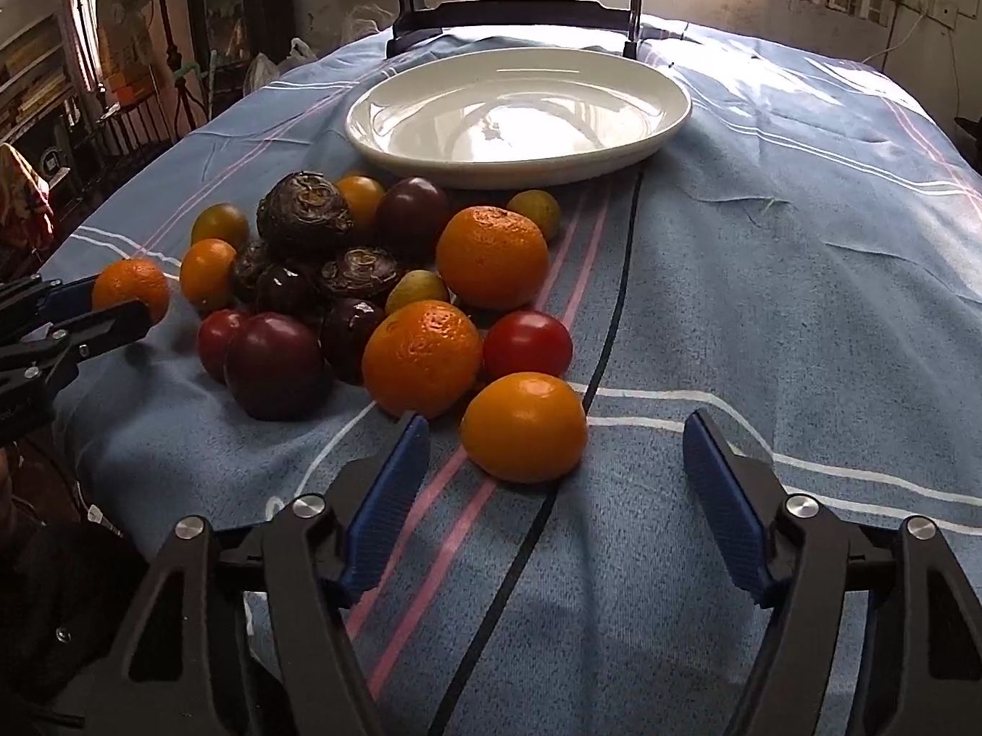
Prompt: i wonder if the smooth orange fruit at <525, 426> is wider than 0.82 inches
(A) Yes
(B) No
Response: A

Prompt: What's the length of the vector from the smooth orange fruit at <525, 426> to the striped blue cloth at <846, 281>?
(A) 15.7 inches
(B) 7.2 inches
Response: B

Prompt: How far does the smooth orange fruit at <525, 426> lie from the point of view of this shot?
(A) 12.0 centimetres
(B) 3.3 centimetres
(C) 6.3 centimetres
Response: A

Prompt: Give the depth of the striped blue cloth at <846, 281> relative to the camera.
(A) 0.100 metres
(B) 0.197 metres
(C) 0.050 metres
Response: B

